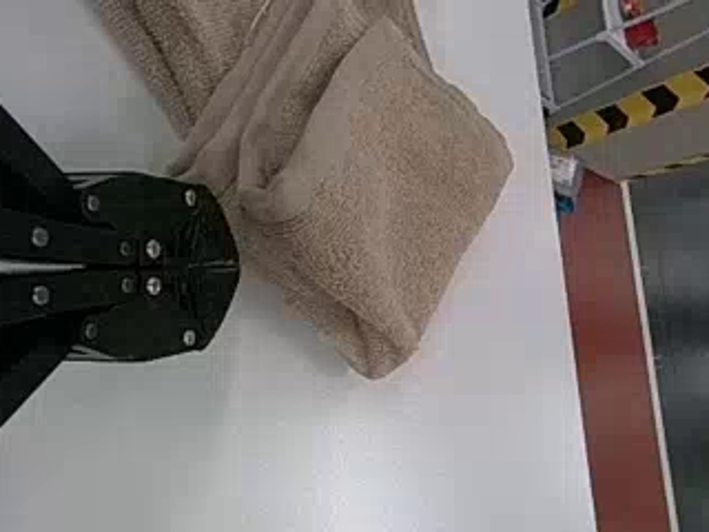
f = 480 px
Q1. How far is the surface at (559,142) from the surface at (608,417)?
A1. Straight line: 131.3 cm.

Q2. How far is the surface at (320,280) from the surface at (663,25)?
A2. Straight line: 220.5 cm.

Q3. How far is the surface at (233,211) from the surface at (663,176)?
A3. Straight line: 393.9 cm.

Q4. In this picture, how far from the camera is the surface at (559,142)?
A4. Its depth is about 216.6 cm.

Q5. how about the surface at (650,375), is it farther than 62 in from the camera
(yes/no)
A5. yes

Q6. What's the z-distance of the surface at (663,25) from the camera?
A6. The depth is 177.2 cm.

